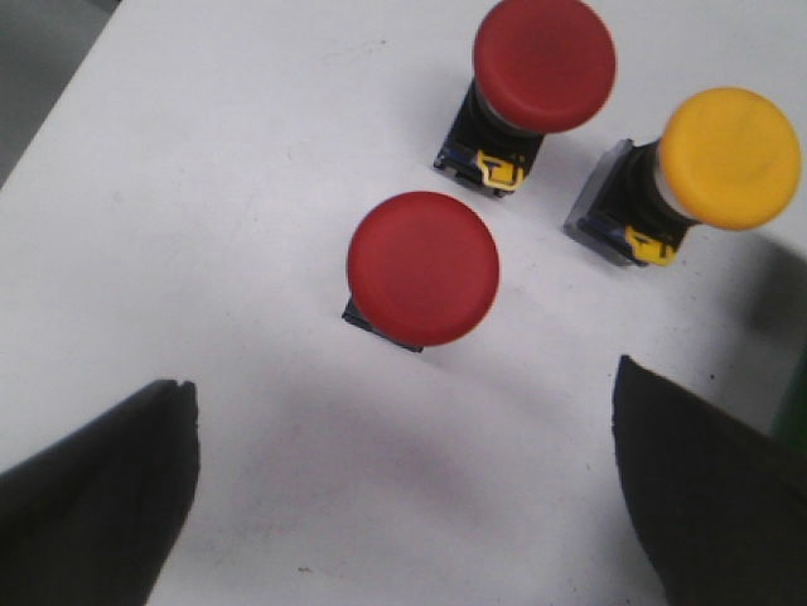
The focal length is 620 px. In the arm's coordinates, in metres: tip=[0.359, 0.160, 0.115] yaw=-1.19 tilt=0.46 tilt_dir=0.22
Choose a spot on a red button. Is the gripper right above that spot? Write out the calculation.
Red button: pixel (421, 255)
Spot straight below the gripper: (370, 398)
Gap right in the image ~ 0.007 m
Gap up in the image ~ 0.041 m
Image right, in the arm's axes = (cos(yaw), sin(yaw)) = (cos(-1.19), sin(-1.19)) = (0.372, -0.928)
Image up, in the arm's axes = (-sin(yaw), cos(yaw)) = (0.928, 0.372)
Move = gap right * image right + gap up * image up = 0.007 * (0.372, -0.928) + 0.041 * (0.928, 0.372) = (0.041, 0.009) m
Goal = tip + move = (0.359, 0.160) + (0.041, 0.009) = (0.400, 0.169) m
Distance to move = sqrt(0.041**2 + 0.009**2) = 0.042 m
Lined up (within 0.02 m)? 0.042 >= 0.02, so no
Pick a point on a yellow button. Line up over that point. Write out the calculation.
Yellow button: pixel (729, 160)
Spot straight below the gripper: (370, 398)
Gap right in the image ~ 0.087 m
Gap up in the image ~ 0.071 m
Image right, in the arm's axes = (cos(yaw), sin(yaw)) = (cos(-1.19), sin(-1.19)) = (0.372, -0.928)
Image up, in the arm's axes = (-sin(yaw), cos(yaw)) = (0.928, 0.372)
Move = gap right * image right + gap up * image up = 0.087 * (0.372, -0.928) + 0.071 * (0.928, 0.372) = (0.098, -0.054) m
Goal = tip + move = (0.359, 0.160) + (0.098, -0.054) = (0.457, 0.106) m
Distance to move = sqrt(0.098**2 + (-0.054)**2) = 0.112 m
Already lined up (within 0.02 m)? 0.112 >= 0.02, so no
